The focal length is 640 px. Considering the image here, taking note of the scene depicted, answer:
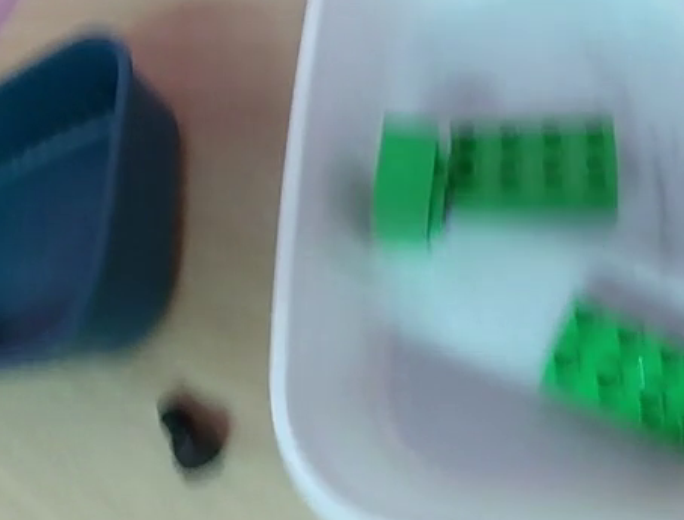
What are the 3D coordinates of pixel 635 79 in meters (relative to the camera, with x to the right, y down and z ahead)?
(0.119, -0.076, 0.235)

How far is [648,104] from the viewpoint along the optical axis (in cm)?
23.0

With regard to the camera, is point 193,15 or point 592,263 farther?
point 193,15

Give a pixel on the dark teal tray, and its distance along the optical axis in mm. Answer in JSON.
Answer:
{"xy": [18, 204], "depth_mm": 369}

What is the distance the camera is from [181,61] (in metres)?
0.344

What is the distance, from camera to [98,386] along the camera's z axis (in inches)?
11.95

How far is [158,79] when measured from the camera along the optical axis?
34.7cm

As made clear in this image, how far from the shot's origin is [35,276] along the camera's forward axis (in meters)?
0.343

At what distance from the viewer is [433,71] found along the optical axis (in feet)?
0.892

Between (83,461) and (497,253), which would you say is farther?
(83,461)

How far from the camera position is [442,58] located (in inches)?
10.70

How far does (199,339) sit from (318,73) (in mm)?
134

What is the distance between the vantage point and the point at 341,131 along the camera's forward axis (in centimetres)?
23.1

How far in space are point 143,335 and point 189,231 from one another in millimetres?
55

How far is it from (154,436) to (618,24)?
0.922 ft

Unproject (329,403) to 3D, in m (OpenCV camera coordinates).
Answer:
(-0.005, 0.046, 0.204)

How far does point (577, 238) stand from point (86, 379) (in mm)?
248

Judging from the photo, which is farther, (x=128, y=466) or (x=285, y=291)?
(x=128, y=466)
